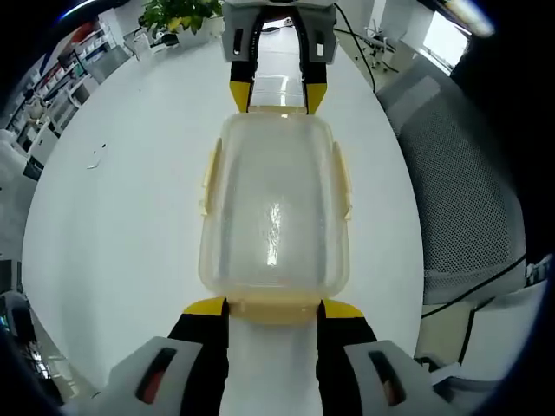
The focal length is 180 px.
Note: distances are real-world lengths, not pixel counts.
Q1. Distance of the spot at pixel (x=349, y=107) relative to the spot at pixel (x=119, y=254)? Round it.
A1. They're about 44 cm apart.

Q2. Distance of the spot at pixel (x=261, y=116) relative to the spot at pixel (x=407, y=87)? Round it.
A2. They're about 36 cm apart.

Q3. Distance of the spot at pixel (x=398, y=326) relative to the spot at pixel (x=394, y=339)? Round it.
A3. They're about 2 cm apart.

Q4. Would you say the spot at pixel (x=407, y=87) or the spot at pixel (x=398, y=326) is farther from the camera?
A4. The spot at pixel (x=407, y=87) is further.

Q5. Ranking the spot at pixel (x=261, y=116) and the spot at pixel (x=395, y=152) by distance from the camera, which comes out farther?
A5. The more distant is the spot at pixel (x=395, y=152).

